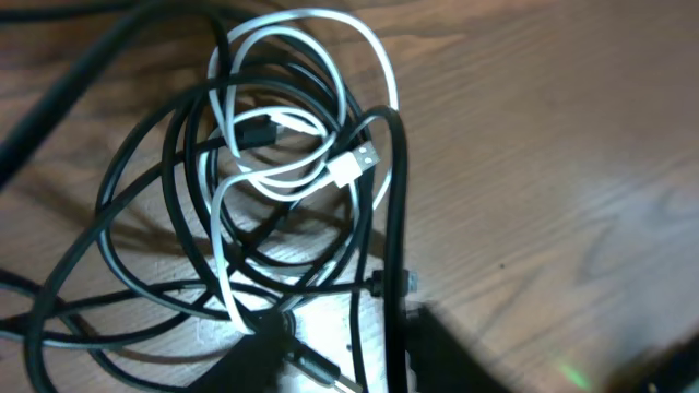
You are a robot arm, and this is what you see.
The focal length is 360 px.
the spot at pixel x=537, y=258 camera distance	10.6 in
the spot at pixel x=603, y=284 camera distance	12.1 in
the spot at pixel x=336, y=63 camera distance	7.1 in
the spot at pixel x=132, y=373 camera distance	7.1 in
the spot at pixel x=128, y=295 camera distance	6.7 in
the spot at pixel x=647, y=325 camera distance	13.8 in
